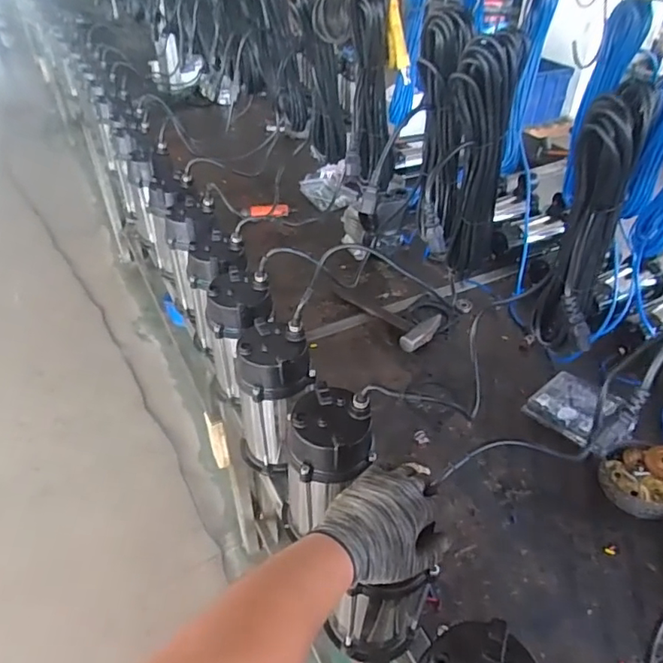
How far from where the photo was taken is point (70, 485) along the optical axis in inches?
69.30

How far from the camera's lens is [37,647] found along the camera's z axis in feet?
5.06

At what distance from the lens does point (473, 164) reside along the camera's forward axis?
740 mm

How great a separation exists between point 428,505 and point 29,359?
223.1 centimetres

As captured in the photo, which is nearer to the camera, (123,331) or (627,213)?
(627,213)

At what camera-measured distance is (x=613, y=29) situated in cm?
87.0

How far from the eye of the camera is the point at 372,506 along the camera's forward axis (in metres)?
0.56

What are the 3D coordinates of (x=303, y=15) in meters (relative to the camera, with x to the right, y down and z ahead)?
(-0.052, -0.589, 0.989)

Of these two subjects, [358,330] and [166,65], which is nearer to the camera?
[358,330]

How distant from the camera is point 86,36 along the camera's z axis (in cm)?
218.9

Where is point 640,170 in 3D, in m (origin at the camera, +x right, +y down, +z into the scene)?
(0.550, -0.287, 0.945)

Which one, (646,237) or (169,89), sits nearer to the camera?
(646,237)

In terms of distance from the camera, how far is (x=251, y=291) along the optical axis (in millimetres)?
944

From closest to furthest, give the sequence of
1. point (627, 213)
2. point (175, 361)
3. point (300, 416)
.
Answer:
point (300, 416)
point (627, 213)
point (175, 361)

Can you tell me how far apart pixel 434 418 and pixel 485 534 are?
249 millimetres

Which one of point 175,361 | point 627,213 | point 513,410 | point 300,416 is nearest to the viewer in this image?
point 300,416

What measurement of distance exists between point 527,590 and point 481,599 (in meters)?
0.08

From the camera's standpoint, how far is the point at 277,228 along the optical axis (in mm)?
1612

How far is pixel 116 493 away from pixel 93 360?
0.71m

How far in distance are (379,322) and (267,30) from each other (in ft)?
2.39

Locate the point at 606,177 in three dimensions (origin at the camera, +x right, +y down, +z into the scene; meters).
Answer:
(0.292, -0.163, 0.562)

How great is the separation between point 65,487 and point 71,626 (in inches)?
16.39

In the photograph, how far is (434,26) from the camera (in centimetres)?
70.2
